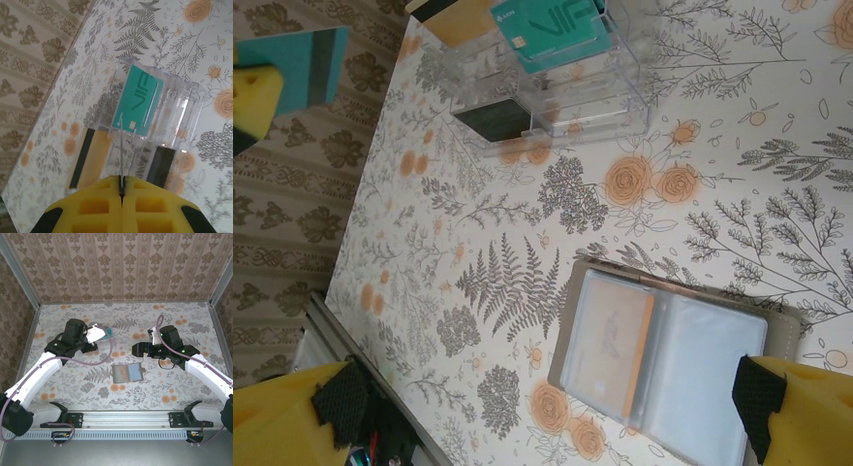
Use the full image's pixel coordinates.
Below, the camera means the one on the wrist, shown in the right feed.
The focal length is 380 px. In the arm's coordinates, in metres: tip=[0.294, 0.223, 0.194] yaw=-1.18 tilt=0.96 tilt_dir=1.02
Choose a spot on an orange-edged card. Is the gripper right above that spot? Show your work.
Orange-edged card: pixel (615, 354)
Going straight down, the gripper lands at: (735, 355)
Gap right in the picture ≈ -0.081 m
Gap up in the picture ≈ 0.000 m
Picture right, in the arm's axes = (cos(yaw), sin(yaw)) = (cos(-1.18), sin(-1.18)) = (0.381, -0.925)
Picture up, in the arm's axes = (-sin(yaw), cos(yaw)) = (0.925, 0.381)
Move = gap right × picture right + gap up × picture up = -0.081 × (0.381, -0.925) + 0.000 × (0.925, 0.381) = (-0.031, 0.075) m
Target = tip + move = (0.294, 0.223) + (-0.031, 0.075) = (0.263, 0.298) m
Length of the move = √((-0.031)² + 0.075²) = 0.081 m
Lined up (within 0.02 m)? 0.081 ≥ 0.02, so no
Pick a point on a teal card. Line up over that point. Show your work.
Teal card: pixel (310, 63)
Going straight down, the gripper lands at: (735, 355)
Gap right in the picture ≈ -0.151 m
Gap up in the picture ≈ 0.162 m
Picture right, in the arm's axes = (cos(yaw), sin(yaw)) = (cos(-1.18), sin(-1.18)) = (0.381, -0.925)
Picture up, in the arm's axes = (-sin(yaw), cos(yaw)) = (0.925, 0.381)
Move = gap right × picture right + gap up × picture up = -0.151 × (0.381, -0.925) + 0.162 × (0.925, 0.381) = (0.092, 0.201) m
Target = tip + move = (0.294, 0.223) + (0.092, 0.201) = (0.386, 0.424) m
Length of the move = √(0.092² + 0.201²) = 0.221 m
Lined up already (within 0.02 m)? 0.221 ≥ 0.02, so no
